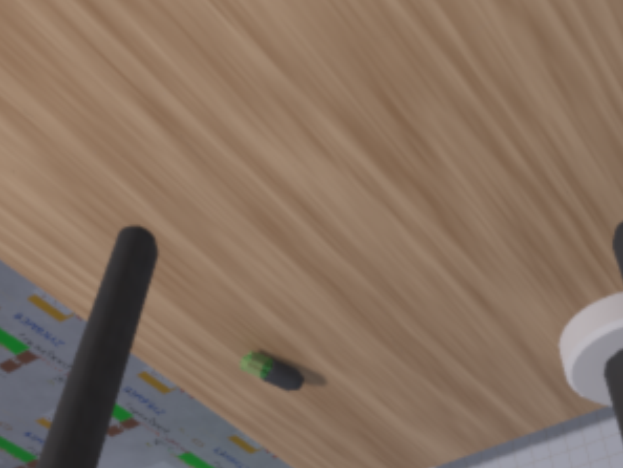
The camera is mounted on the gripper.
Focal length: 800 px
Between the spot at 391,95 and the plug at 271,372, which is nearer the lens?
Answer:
The spot at 391,95, by the look of it.
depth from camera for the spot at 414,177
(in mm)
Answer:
Roughly 393 millimetres from the viewpoint.
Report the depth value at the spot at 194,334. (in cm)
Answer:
It's about 48.6 centimetres away.
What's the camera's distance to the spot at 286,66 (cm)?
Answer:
Roughly 34.9 centimetres.
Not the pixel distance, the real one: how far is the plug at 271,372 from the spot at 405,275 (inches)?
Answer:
Just about 4.1 inches.
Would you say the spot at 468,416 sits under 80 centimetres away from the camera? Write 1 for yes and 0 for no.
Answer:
1
